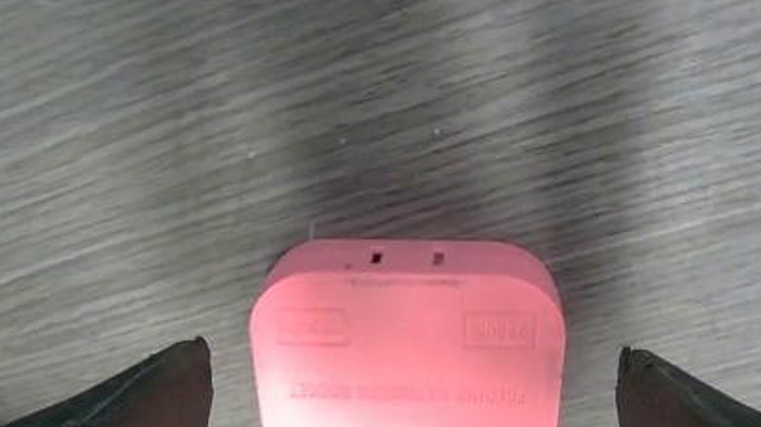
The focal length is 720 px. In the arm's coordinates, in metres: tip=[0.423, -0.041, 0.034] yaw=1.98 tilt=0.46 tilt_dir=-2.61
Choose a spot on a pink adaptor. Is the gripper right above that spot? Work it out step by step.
Pink adaptor: pixel (411, 354)
Going straight down, the gripper lands at: (411, 362)
Gap right in the image: about 0.000 m
Gap up in the image: about 0.002 m
Image right, in the arm's axes = (cos(yaw), sin(yaw)) = (cos(1.98), sin(1.98)) = (-0.398, 0.917)
Image up, in the arm's axes = (-sin(yaw), cos(yaw)) = (-0.917, -0.398)
Move = gap right * image right + gap up * image up = 0.000 * (-0.398, 0.917) + 0.002 * (-0.917, -0.398) = (-0.002, -0.001) m
New position = tip + move = (0.423, -0.041) + (-0.002, -0.001) = (0.421, -0.042) m
Distance to move = sqrt((-0.002)^2 + (-0.001)^2) = 0.002 m
Lined up (within 0.02 m)? 0.002 < 0.02, so yes
